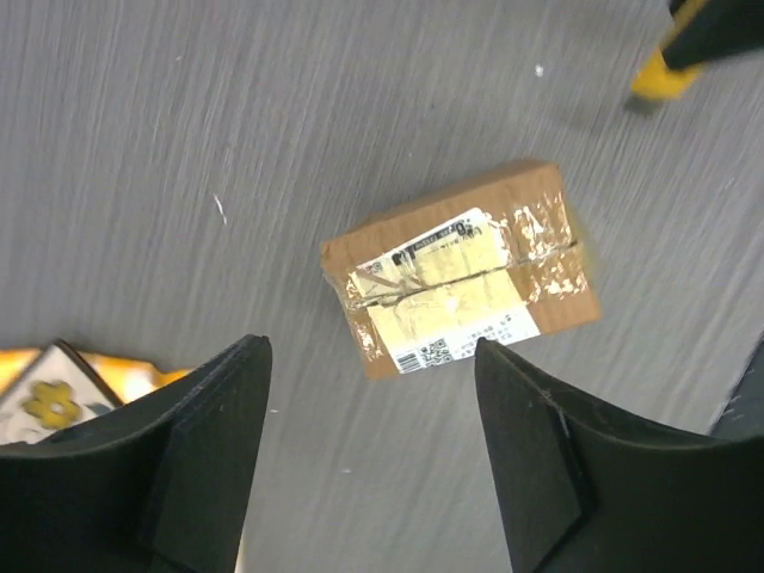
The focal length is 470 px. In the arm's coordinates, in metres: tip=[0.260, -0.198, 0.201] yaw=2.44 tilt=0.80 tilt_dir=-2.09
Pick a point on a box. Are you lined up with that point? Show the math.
Box: pixel (466, 263)
Where the gripper would land if lowered straight down: (407, 308)
Gap right in the picture ≈ 0.029 m
Gap up in the picture ≈ 0.023 m
Picture right, in the arm's axes = (cos(yaw), sin(yaw)) = (cos(2.44), sin(2.44)) = (-0.764, 0.645)
Picture up, in the arm's axes = (-sin(yaw), cos(yaw)) = (-0.645, -0.764)
Move = gap right × picture right + gap up × picture up = 0.029 × (-0.764, 0.645) + 0.023 × (-0.645, -0.764) = (-0.037, 0.001) m
Target = tip + move = (0.260, -0.198) + (-0.037, 0.001) = (0.223, -0.197) m
Length of the move = √((-0.037)² + 0.001²) = 0.037 m
Lined up (within 0.02 m)? 0.037 ≥ 0.02, so no
